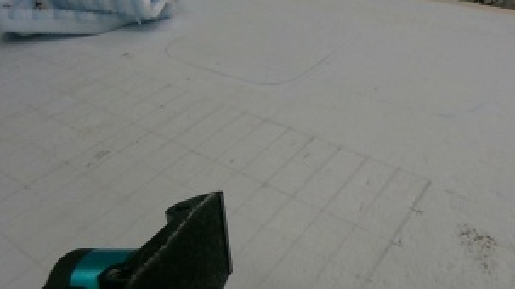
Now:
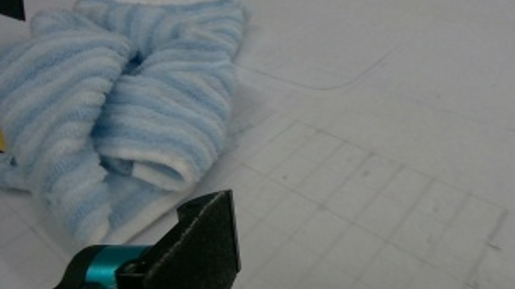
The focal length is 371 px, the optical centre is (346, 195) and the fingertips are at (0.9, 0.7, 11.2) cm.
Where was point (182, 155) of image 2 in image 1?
[130, 144]
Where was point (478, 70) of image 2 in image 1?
[412, 66]
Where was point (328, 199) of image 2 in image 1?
[271, 178]
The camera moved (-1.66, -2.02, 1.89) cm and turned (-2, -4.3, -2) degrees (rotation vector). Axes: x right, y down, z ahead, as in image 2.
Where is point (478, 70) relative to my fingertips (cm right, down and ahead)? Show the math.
Same point in image 1: (412, 66)
Lens distortion: small
With the camera's turn undone = (412, 66) rotated by (2, 4.3, 2) degrees = (447, 52)
Shift in x = 447 - 478 = -31 px
Pixels from centre = 447 - 346 = 101 px
Depth = (focal length * move right - pixels from centre * move ahead) / shift = (371 * (-1.66) - 101 * 1.89) / (-31) = (-615.86 - 190.89) / (-31) = -806.75 / (-31) = 26.0 cm
Right of the camera = (x - centre x) * depth / focal length = (478 - 346) * 26.0 / 371 = 9.3 cm
Down from the camera = (y - centre y) * depth / focal length = (70 - 195) * 26.0 / 371 = -8.8 cm
From the fingertips = (right, down, depth) - fingertips = (9.3, -8.8, 26.0) - (0.9, 0.7, 11.2) = (8.4, -9.5, 14.8) cm
Between the fingers? no
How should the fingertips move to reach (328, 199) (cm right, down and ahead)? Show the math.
Same point in image 1: (271, 178)
Lens distortion: small
With the camera's turn undone = (271, 178) rotated by (2, 4.3, 2) degrees = (300, 163)
Shift in y = 163 - 199 = -36 px
Pixels from centre = 163 - 195 = -32 px
Depth = (focal length * move down - pixels from centre * move ahead) / shift = (371 * (-2.02) - (-32) * 1.89) / (-36) = (-749.42 - (-60.48)) / (-36) = -688.94 / (-36) = 19.1 cm
Right of the camera = (x - centre x) * depth / focal length = (328 - 346) * 19.1 / 371 = -0.9 cm
Down from the camera = (y - centre y) * depth / focal length = (199 - 195) * 19.1 / 371 = 0.2 cm
From the fingertips = (right, down, depth) - fingertips = (-0.9, 0.2, 19.1) - (0.9, 0.7, 11.2) = (-1.8, -0.5, 7.9) cm
Between the fingers? no
